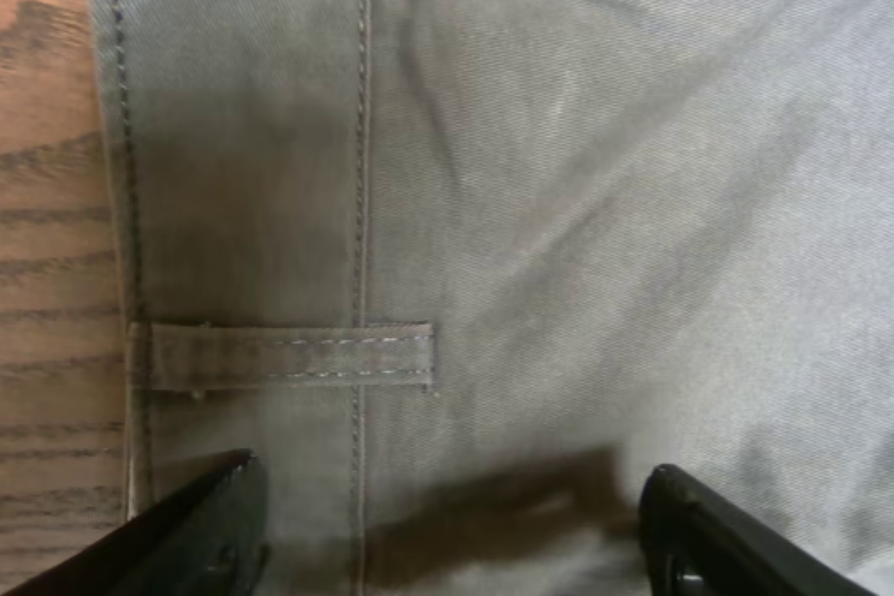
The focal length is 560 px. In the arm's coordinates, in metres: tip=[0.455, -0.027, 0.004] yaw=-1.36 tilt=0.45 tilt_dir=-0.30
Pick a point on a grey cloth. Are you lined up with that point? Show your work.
Grey cloth: pixel (649, 177)
Going straight down, the gripper lands at: (441, 467)
Offset right in the picture ≈ 0.039 m
Offset up in the picture ≈ 0.054 m
Picture right, in the arm's axes = (cos(yaw), sin(yaw)) = (cos(-1.36), sin(-1.36)) = (0.209, -0.978)
Picture up, in the arm's axes = (-sin(yaw), cos(yaw)) = (0.978, 0.209)
Move = offset right · picture right + offset up · picture up = 0.039 · (0.209, -0.978) + 0.054 · (0.978, 0.209) = (0.061, -0.027) m
Goal = tip + move = (0.455, -0.027) + (0.061, -0.027) = (0.516, -0.054) m
Length of the move = √(0.061² + (-0.027)²) = 0.067 m
Lined up (within 0.02 m)? 0.067 ≥ 0.02, so no
